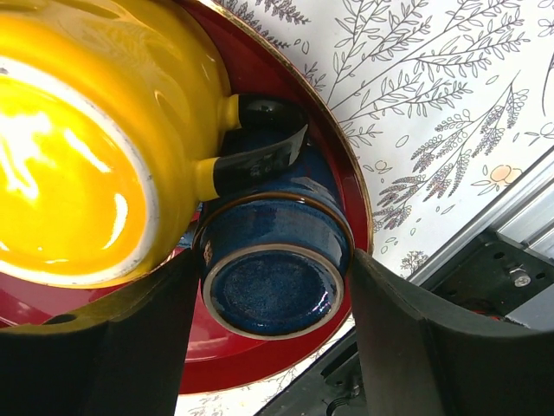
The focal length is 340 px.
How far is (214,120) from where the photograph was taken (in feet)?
0.386

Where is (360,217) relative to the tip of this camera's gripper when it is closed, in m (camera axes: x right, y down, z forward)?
(0.044, -0.016, 0.024)

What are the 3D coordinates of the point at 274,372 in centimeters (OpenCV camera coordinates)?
(-0.2, 12.2, 25.8)

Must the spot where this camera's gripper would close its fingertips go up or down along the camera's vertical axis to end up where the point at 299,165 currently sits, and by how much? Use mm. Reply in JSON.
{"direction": "up", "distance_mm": 37}

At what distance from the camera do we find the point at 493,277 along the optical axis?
9.07 inches

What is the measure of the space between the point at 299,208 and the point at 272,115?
0.139 feet

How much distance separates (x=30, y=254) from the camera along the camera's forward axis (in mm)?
99

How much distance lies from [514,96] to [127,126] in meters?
0.173

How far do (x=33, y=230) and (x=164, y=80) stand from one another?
0.056 metres

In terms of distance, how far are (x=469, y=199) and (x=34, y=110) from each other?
0.674ft

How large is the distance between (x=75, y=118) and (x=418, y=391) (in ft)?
0.313

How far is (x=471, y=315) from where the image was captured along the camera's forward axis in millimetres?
78

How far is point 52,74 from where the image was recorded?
0.071 m

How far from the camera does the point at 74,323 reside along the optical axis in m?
0.069

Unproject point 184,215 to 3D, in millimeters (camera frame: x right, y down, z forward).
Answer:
(-27, 1, 99)

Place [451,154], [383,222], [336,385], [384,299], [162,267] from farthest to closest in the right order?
[336,385]
[383,222]
[451,154]
[162,267]
[384,299]

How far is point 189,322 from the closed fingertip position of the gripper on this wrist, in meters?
0.045

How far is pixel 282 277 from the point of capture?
0.118m

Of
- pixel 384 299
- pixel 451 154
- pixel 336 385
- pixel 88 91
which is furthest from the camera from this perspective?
pixel 336 385

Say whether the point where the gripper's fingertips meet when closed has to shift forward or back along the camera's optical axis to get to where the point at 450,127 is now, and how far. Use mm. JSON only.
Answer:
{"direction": "forward", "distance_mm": 21}

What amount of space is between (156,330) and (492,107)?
0.176m

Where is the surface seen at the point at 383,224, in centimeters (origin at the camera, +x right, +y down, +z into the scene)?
(6.4, 0.8, 20.7)

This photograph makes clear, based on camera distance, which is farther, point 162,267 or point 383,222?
point 383,222

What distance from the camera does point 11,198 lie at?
0.289ft

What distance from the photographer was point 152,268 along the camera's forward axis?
4.24 inches

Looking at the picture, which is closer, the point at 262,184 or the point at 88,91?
the point at 88,91

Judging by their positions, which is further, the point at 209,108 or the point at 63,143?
the point at 209,108
